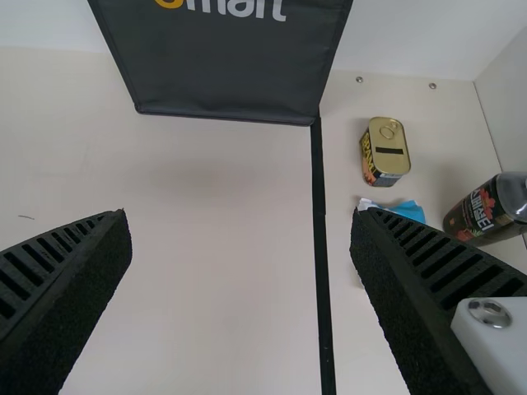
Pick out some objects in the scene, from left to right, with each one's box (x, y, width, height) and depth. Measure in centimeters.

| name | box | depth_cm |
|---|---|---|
| black fabric bag | [88, 0, 264, 125] | 42.9 |
| blue plastic packet | [357, 198, 69, 26] | 47.6 |
| yellow rectangular tin can | [360, 117, 51, 70] | 47.0 |
| black bottle | [443, 172, 84, 74] | 37.8 |

